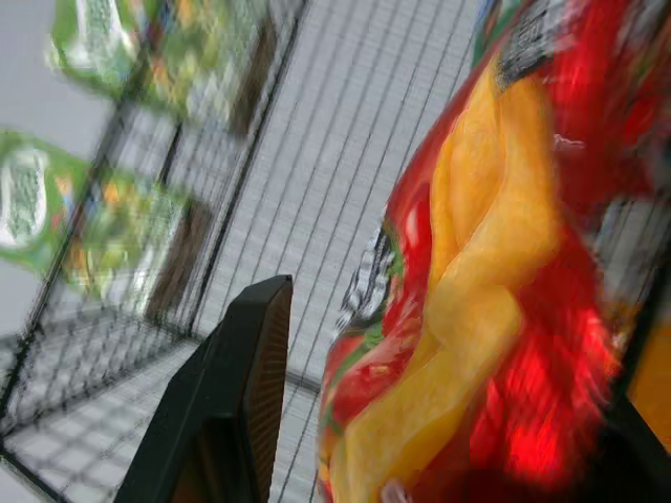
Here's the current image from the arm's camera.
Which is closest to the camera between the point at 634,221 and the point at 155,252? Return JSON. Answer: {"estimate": "point at 634,221"}
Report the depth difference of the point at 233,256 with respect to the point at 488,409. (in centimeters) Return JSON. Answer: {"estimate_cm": 21.9}
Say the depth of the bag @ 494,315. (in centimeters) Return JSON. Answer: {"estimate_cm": 6.3}
